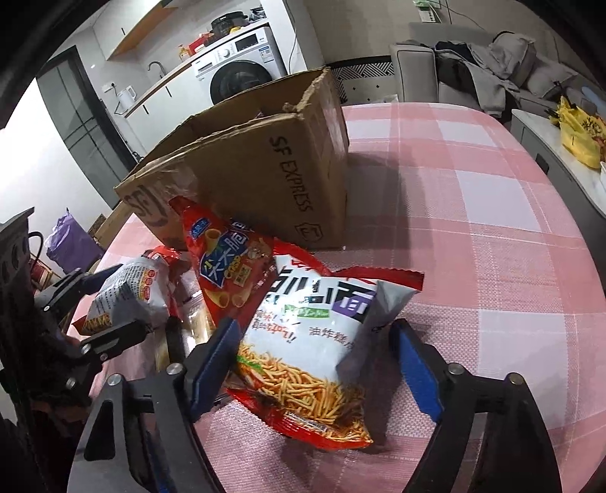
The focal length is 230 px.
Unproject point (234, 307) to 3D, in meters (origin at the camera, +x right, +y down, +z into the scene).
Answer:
(-0.050, 0.029, 0.140)

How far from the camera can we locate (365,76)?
1.49 meters

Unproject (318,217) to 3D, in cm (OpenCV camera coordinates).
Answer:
(0.3, -2.8, 14.6)

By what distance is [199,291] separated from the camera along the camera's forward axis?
0.17m

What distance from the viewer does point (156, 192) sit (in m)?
0.15

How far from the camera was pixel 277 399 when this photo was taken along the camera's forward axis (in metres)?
0.08

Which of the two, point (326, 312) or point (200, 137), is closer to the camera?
point (326, 312)

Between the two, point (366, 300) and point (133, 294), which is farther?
point (133, 294)

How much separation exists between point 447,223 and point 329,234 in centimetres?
9.4

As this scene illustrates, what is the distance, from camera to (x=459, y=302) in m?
0.12

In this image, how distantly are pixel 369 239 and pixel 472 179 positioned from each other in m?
0.13

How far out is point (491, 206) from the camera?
0.15 m

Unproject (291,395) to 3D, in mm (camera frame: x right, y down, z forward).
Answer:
(-9, 52, 80)

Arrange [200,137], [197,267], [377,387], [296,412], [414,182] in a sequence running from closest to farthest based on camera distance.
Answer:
[296,412], [377,387], [197,267], [414,182], [200,137]

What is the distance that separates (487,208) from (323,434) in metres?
0.20

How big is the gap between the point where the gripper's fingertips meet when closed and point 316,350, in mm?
46

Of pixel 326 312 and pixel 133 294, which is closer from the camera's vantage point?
pixel 326 312

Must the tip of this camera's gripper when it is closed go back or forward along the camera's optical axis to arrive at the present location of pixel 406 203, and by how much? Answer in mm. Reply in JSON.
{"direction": "forward", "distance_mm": 52}

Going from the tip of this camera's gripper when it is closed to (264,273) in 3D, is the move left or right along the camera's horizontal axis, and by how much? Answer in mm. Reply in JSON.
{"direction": "left", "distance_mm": 33}

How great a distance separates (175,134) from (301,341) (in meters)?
0.29

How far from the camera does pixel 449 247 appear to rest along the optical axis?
0.478ft

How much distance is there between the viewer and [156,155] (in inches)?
7.86

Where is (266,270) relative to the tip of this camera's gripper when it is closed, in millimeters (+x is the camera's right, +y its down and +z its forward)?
(-32, -31, 21)

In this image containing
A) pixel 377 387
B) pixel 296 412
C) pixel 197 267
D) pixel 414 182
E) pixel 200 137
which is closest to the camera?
pixel 296 412

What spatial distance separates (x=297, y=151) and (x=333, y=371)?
101mm

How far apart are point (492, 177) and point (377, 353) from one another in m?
0.21

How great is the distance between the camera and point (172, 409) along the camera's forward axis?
0.05 meters
